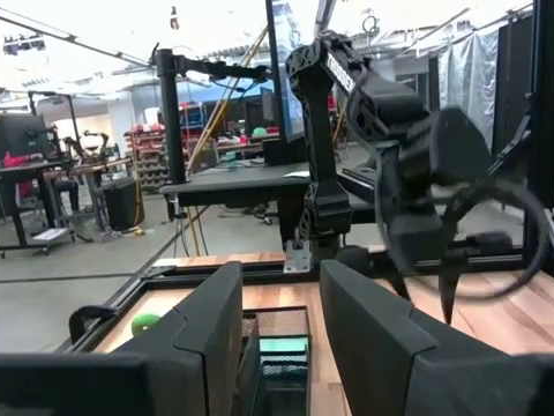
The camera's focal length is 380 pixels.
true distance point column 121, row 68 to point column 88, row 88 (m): 0.54
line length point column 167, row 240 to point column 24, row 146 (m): 2.31
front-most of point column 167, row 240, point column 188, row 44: point column 167, row 240
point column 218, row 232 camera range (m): 3.73
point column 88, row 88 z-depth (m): 4.89
